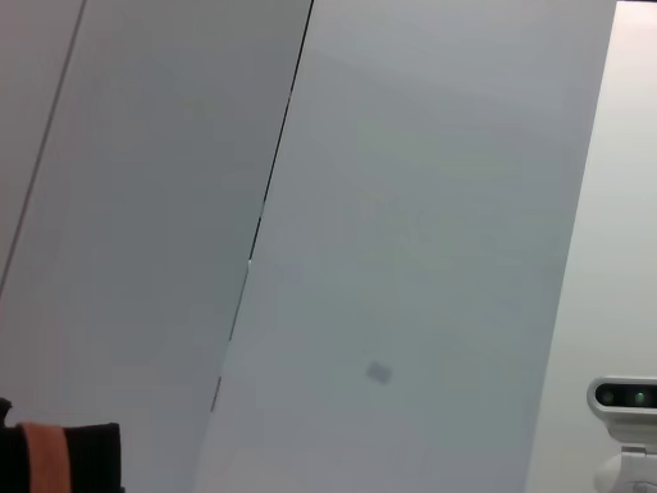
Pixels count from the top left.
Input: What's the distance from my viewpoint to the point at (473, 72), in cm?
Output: 111.9 cm.
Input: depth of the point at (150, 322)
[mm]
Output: 892 mm.
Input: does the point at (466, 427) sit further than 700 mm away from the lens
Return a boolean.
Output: True
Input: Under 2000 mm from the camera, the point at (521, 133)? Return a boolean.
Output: True
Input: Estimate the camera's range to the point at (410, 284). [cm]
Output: 107.5 cm.
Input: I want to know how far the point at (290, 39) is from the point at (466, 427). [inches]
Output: 23.2 in.
